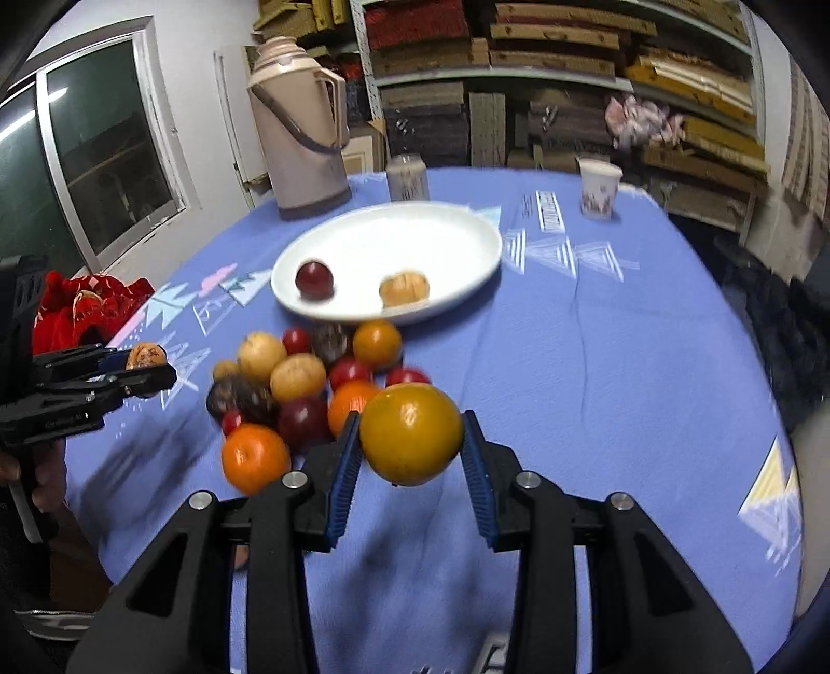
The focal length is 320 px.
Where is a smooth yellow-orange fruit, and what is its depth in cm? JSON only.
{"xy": [411, 441], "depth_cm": 9.6}
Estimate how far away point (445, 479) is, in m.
0.182
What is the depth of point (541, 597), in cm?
3.9
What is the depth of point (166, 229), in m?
1.063
